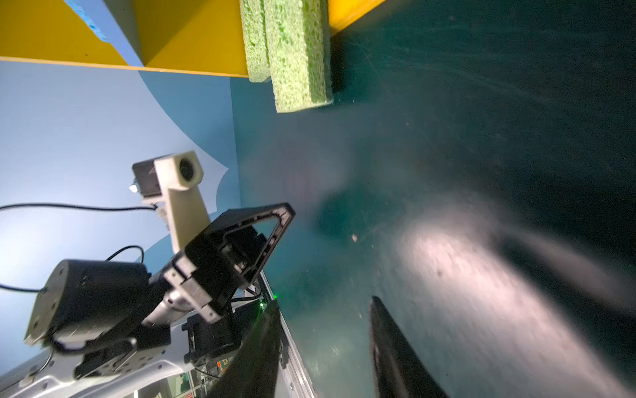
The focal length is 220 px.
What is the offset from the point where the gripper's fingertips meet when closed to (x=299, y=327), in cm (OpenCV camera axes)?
(-2.8, 14.6, 23.0)

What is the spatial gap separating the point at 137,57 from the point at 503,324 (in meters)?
0.298

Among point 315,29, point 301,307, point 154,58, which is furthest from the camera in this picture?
point 301,307

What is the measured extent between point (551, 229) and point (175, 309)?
29.7 centimetres

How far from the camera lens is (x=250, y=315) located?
1.457ft

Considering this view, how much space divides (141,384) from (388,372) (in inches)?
18.14

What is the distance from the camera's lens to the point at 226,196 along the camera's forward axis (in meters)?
0.687

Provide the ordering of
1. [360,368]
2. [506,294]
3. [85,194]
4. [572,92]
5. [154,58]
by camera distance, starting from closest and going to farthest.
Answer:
[572,92], [506,294], [360,368], [154,58], [85,194]

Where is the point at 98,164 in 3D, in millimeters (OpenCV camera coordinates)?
(-512, -42, 515)

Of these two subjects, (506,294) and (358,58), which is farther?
(358,58)

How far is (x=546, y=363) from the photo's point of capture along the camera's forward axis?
0.085 metres

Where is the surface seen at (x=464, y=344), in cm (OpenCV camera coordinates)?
(7.3, 7.5, 11.2)

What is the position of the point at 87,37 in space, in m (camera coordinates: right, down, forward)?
(-0.200, -0.117, 0.191)

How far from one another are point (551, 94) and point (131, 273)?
31.9cm

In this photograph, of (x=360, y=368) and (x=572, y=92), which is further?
(x=360, y=368)

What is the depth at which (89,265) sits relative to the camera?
20.1 centimetres

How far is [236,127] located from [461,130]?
519mm

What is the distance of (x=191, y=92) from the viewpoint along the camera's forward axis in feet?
1.805

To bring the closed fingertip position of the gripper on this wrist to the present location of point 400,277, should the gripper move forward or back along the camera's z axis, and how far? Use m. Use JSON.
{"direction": "forward", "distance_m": 0.048}

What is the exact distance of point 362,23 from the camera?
14.1 cm

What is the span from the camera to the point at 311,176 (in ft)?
0.751

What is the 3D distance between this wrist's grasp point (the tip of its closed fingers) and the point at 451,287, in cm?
7.1

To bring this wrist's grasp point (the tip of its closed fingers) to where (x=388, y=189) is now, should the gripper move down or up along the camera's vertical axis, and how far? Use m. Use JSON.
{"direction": "up", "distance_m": 0.047}

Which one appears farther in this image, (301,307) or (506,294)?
(301,307)

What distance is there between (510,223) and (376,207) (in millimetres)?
74

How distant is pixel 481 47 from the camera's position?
0.291ft

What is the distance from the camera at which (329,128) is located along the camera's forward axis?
19.0cm
